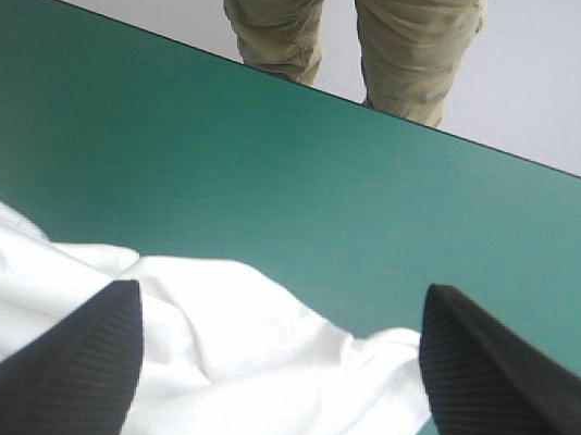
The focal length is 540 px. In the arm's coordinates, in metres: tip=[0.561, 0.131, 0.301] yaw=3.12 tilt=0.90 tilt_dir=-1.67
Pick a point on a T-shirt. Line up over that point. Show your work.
T-shirt: at (236, 380)
Where the gripper would land: (238, 419)
Gap right in the picture ≈ -0.002 m
Gap up in the picture ≈ 0.019 m
Picture right, in the arm's axes = (cos(yaw), sin(yaw)) = (cos(3.12), sin(3.12)) = (-1.000, 0.022)
Picture up, in the arm's axes = (-sin(yaw), cos(yaw)) = (-0.022, -1.000)
Move = gap right × picture right + gap up × picture up = -0.002 × (-1.000, 0.022) + 0.019 × (-0.022, -1.000) = (0.002, -0.019) m
Goal = tip + move = (0.561, 0.131) + (0.002, -0.019) = (0.563, 0.112) m
Distance to move = √(0.002² + (-0.019)²) = 0.019 m
Already lined up (within 0.02 m)? 0.019 < 0.02, so yes
